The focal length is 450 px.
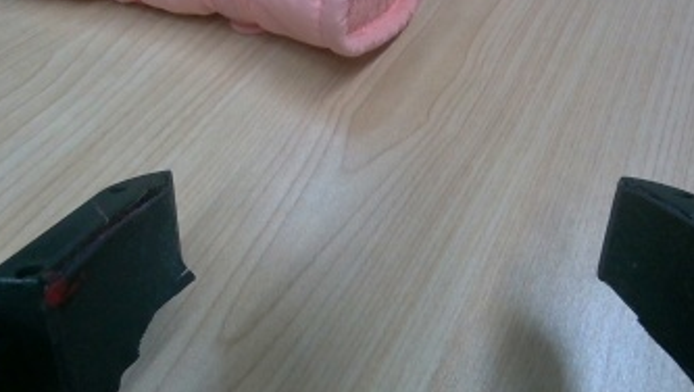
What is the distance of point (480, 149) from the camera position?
0.452 ft

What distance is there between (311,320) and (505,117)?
0.09m

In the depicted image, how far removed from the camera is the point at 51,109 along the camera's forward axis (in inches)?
6.16

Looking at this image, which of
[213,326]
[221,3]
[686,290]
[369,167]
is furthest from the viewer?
[221,3]

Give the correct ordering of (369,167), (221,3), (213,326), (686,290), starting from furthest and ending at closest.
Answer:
(221,3), (369,167), (213,326), (686,290)

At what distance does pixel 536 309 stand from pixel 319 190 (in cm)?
6.5

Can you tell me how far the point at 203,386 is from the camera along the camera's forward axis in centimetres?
10.4

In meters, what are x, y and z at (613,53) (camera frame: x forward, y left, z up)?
(0.160, -0.096, 0.051)

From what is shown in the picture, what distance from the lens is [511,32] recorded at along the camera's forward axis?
168 millimetres

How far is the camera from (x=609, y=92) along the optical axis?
0.487ft

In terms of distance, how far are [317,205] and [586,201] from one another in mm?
75

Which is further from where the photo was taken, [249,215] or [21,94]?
[21,94]

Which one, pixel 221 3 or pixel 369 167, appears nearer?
pixel 369 167

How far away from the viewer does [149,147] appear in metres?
0.14

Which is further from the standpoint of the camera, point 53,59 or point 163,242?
point 53,59

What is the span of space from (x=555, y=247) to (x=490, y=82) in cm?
6.3

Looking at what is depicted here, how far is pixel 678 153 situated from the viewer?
0.439ft

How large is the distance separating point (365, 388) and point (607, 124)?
11.0 centimetres

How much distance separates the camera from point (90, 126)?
0.495 feet

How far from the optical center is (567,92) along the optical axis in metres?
0.15

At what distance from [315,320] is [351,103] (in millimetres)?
74

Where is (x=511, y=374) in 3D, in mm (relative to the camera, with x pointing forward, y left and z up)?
(102, -37, -40)

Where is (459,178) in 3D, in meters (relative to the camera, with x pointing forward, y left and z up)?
(0.132, -0.033, 0.005)
